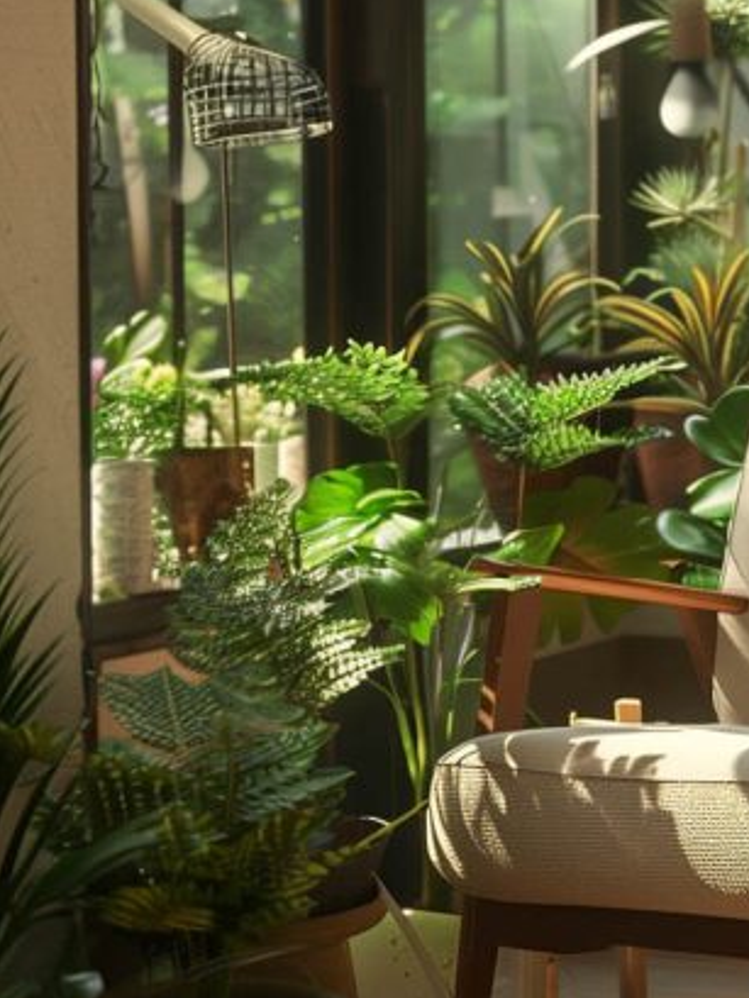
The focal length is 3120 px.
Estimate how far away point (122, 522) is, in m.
4.66
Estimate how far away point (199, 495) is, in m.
4.55
